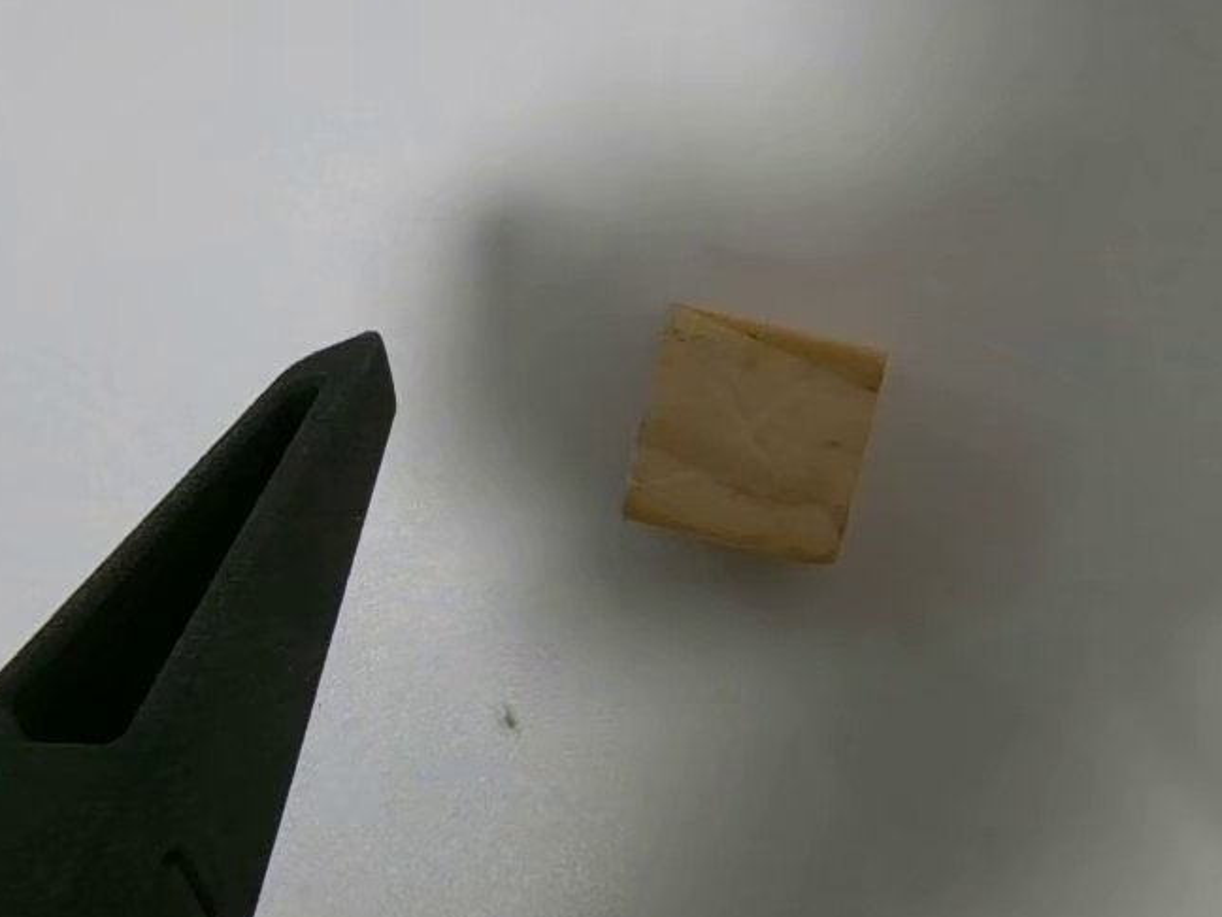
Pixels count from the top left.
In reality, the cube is 0.025 metres wide.
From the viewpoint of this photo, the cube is 0.138 metres away.
